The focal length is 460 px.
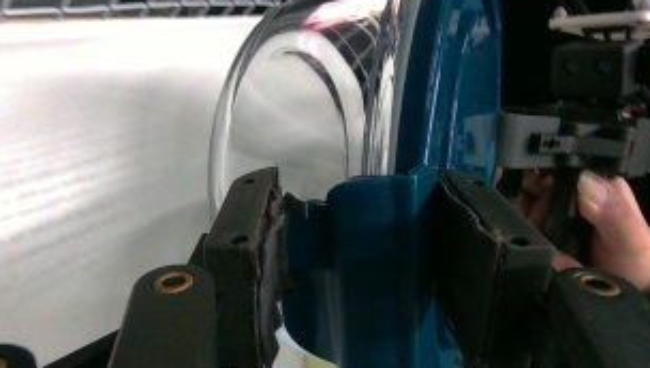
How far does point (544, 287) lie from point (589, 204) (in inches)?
7.61

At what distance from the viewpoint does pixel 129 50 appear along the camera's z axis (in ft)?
1.587

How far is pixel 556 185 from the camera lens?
10.44 inches

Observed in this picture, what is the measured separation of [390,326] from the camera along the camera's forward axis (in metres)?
0.100

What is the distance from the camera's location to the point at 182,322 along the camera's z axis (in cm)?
6.1

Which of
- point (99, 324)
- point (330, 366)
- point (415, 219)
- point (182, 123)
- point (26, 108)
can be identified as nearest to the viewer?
point (415, 219)

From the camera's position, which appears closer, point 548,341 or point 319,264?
point 548,341

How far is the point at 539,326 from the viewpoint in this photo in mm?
72

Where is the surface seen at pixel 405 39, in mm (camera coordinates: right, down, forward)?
(18, -33, 107)

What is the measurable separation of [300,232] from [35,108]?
1.186ft

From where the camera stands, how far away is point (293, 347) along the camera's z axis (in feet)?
1.431

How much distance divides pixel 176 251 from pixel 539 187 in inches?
11.05

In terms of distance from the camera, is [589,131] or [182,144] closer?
[589,131]

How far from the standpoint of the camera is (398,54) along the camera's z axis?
107mm

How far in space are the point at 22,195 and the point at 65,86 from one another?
126 mm

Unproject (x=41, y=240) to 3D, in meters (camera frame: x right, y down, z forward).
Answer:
(-0.196, 0.039, 0.312)

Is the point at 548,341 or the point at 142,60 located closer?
the point at 548,341

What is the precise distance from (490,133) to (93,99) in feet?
1.182

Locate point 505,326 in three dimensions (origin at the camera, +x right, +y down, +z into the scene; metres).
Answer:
(0.029, 0.023, 0.075)

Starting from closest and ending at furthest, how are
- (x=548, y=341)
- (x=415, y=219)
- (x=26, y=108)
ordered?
(x=548, y=341)
(x=415, y=219)
(x=26, y=108)

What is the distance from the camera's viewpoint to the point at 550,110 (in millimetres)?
278

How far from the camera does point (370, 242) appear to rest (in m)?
0.095

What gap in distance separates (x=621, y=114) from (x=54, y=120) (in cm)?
40.4
